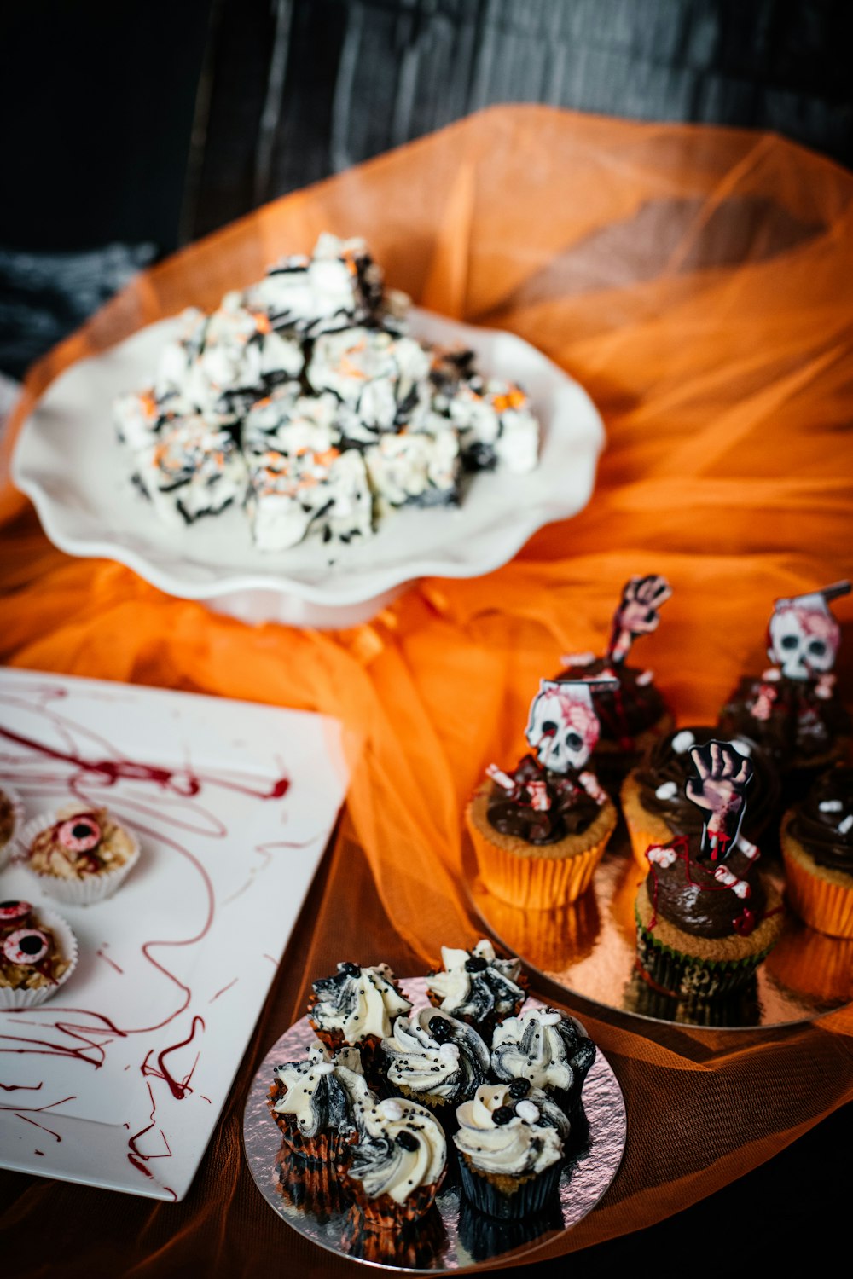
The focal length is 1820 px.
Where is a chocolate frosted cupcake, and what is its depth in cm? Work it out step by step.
Location: (707, 893)
Edges: (694, 998), (722, 742)
Span in the image = √((722 − 694)² + (998 − 742)²) = 258 px
Real span ≈ 10.8 cm
Distance from the camera = focal length × real span ÷ span in the image = 1820 × 10.8 ÷ 258 = 76.2 cm
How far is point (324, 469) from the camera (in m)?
0.897
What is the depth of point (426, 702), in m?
0.907
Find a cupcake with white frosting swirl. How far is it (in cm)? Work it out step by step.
Location: (507, 1153)
Edges: (490, 1084), (523, 1215)
Span in the image = √((523 − 490)² + (1215 − 1084)²) = 135 px
Real span ≈ 5.1 cm
Distance from the camera = focal length × real span ÷ span in the image = 1820 × 5.1 ÷ 135 = 68.8 cm
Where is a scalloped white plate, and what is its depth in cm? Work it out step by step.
Location: (309, 570)
Edges: (27, 494), (589, 489)
Span in the image = √((589 − 27)² + (494 − 489)²) = 562 px
Real span ≈ 28.5 cm
Distance from the camera = focal length × real span ÷ span in the image = 1820 × 28.5 ÷ 562 = 92.3 cm
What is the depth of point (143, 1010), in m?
0.765
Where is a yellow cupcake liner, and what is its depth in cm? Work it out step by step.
Location: (535, 872)
Edges: (478, 869), (591, 876)
Span in the image = √((591 − 478)² + (876 − 869)²) = 113 px
Real span ≈ 5.0 cm
Distance from the camera = focal length × real span ÷ span in the image = 1820 × 5.0 ÷ 113 = 80.5 cm
